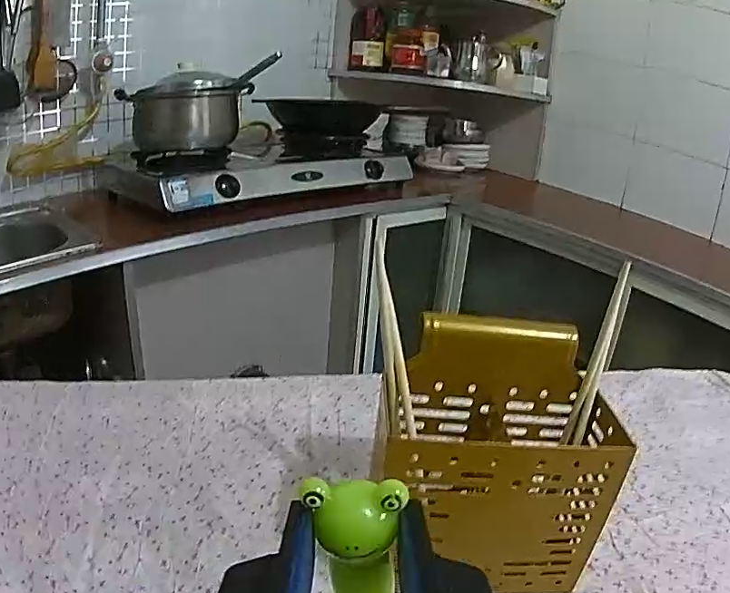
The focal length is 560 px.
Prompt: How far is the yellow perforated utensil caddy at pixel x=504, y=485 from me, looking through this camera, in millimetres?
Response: 300 mm.

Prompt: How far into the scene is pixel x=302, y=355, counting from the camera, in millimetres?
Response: 1432 mm.

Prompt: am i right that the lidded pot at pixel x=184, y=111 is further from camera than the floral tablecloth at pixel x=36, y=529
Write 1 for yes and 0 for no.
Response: 1

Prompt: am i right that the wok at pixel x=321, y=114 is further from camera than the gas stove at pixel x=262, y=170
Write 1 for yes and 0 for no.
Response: 1

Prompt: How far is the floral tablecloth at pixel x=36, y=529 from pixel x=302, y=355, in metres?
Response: 1.100 m.

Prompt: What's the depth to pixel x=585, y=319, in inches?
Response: 52.7 in.

